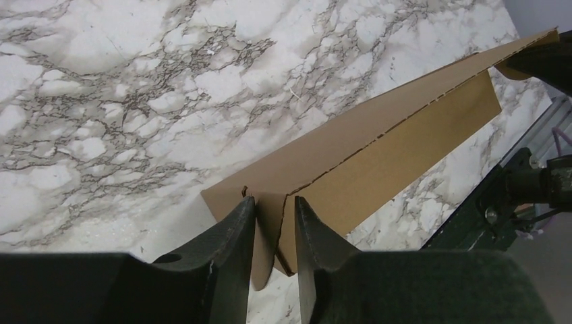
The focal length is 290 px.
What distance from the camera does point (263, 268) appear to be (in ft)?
0.460

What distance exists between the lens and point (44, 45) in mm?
292

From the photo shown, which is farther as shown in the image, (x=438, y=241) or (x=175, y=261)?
(x=438, y=241)

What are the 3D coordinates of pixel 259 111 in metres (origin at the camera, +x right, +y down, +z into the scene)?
(-0.038, -0.069, 0.375)

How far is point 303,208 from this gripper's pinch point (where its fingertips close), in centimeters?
3.1

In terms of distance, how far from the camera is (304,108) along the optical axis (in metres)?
0.402

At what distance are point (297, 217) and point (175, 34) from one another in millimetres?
318

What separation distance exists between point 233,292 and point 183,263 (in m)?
0.025

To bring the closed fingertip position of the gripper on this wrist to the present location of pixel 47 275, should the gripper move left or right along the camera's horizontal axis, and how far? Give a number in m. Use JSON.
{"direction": "left", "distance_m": 0.020}

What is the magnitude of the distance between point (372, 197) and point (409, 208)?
0.935 feet

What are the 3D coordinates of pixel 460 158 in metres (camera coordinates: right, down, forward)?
(0.305, -0.011, 0.515)

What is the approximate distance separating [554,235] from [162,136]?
2.427 feet

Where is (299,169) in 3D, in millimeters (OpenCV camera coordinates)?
(6, 2, 158)

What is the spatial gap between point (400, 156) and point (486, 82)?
0.428 feet

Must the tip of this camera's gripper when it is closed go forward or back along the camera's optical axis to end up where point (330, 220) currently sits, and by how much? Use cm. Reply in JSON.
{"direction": "forward", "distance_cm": 4.0}

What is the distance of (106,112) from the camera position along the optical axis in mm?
307

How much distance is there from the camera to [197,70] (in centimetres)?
35.0

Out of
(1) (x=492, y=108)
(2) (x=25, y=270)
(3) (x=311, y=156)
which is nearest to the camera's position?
(2) (x=25, y=270)

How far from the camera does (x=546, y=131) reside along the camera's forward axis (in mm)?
631

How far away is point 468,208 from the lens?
0.506 m

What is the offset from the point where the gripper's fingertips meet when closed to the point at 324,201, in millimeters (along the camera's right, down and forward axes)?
(30, 4, 37)

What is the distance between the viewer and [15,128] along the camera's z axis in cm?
27.5

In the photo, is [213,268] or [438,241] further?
[438,241]

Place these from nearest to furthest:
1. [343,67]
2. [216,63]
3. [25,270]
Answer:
[25,270]
[216,63]
[343,67]

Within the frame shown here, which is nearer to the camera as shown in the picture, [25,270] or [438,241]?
[25,270]

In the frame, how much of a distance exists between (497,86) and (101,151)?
694 mm

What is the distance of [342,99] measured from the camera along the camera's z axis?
1.407 ft
